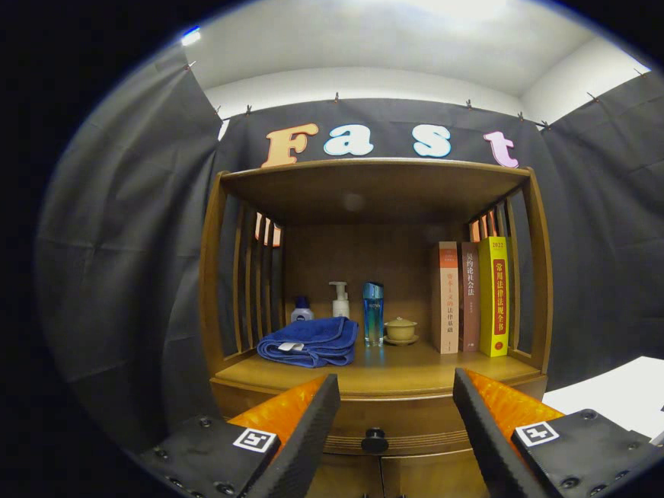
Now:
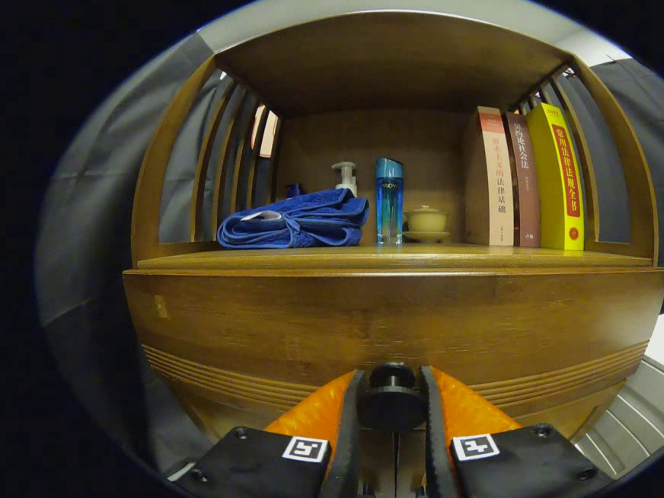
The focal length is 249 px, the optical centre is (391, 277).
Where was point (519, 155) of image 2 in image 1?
[467, 284]
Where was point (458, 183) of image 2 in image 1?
[426, 293]
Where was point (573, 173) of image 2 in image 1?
[504, 302]
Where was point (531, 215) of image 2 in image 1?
[473, 330]
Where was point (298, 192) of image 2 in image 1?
[304, 305]
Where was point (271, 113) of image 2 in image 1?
[275, 226]
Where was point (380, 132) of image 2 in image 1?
[365, 249]
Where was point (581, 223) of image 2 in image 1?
[505, 336]
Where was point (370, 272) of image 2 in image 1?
[363, 401]
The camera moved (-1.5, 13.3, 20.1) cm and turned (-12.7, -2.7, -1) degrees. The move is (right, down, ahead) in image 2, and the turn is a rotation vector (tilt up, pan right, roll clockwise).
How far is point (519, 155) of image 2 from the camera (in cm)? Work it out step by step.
In image 1: (467, 284)
Lens distortion: too large to triangulate
Depth: about 32.1 cm
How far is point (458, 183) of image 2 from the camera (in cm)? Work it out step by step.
In image 1: (426, 293)
Lens distortion: too large to triangulate
Depth: about 50.5 cm
